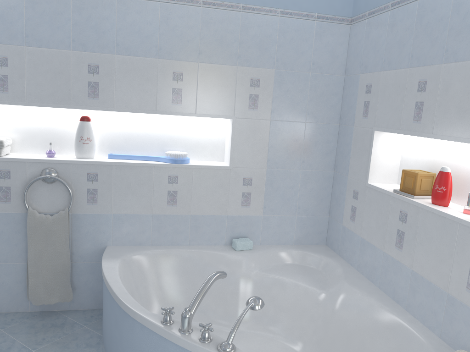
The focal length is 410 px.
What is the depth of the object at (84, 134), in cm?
262.6
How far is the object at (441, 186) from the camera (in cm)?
194.7
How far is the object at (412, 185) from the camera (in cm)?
215.8
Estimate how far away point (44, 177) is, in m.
2.49
